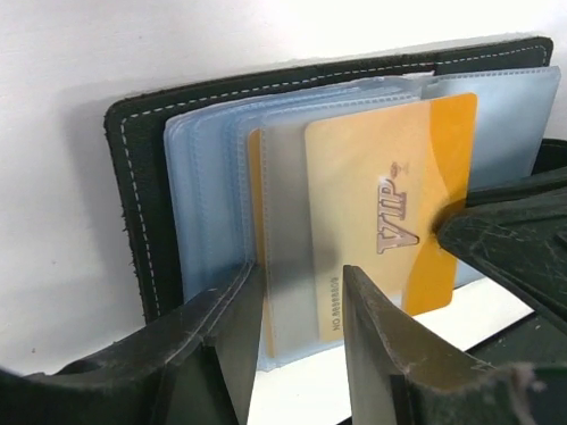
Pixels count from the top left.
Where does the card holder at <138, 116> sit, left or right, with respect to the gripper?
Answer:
left
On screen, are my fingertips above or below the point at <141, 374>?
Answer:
above
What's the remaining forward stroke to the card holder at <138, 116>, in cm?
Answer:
1.0 centimetres
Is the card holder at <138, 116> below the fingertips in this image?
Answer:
no
